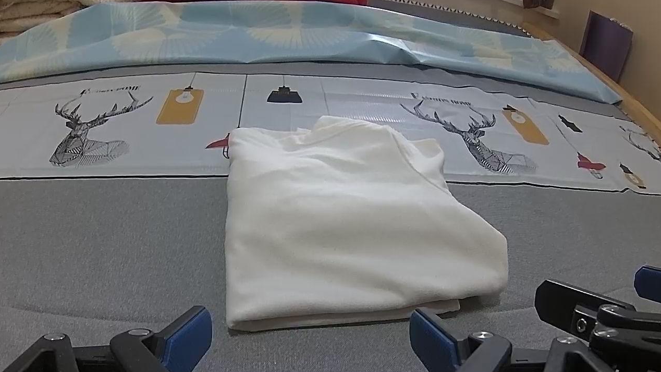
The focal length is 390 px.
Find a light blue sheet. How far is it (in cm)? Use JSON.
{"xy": [272, 38], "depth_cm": 77.9}
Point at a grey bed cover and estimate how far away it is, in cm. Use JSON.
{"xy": [63, 257], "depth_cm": 34.1}
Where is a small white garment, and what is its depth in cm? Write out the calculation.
Pixel: (350, 226)
Opposite edges: (225, 228), (471, 210)
Size in the image = sqrt((471 - 225)^2 + (228 - 210)^2) = 247 px
Real size: about 24.1 cm
Distance from the camera = focal length * real size / size in the image = 390 * 24.1 / 247 = 38.1 cm
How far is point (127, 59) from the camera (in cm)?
68.7
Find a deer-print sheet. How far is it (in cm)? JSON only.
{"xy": [89, 132], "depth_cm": 51.1}
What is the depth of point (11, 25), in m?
0.747
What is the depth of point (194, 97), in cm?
60.5
